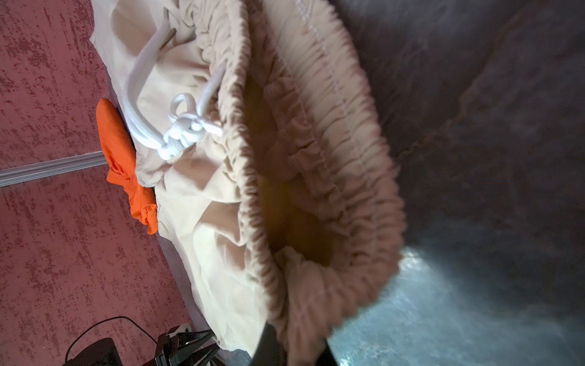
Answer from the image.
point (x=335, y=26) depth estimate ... 8 cm.
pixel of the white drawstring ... (x=177, y=127)
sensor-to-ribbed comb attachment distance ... Can't see any ribbed comb attachment.
